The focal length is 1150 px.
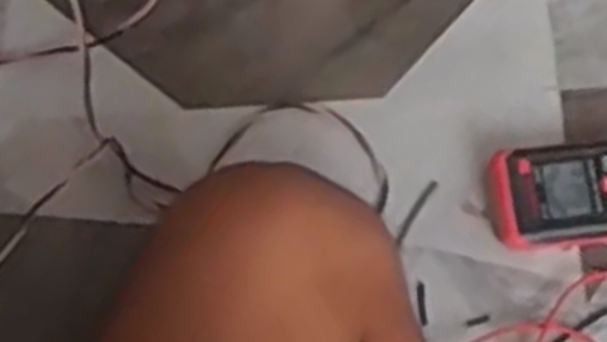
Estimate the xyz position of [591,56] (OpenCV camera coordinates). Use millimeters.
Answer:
(182, -72, 715)

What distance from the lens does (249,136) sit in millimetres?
713

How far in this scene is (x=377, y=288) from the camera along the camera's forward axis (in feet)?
1.85

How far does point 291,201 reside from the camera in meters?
0.56

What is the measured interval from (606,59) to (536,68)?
0.04 m

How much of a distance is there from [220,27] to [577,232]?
0.26 metres

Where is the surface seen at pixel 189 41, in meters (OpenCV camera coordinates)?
(-0.073, -0.082, 0.726)

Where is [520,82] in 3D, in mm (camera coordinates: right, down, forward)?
(136, -56, 713)

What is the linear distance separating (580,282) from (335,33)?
0.714ft

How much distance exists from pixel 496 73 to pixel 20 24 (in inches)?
12.07

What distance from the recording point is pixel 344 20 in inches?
28.89

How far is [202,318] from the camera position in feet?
1.73

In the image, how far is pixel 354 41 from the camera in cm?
73.0

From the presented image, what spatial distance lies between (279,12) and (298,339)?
26.6 cm

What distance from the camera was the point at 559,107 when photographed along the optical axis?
70.8 centimetres

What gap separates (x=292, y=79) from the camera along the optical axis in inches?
28.40

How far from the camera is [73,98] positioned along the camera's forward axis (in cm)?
71.4
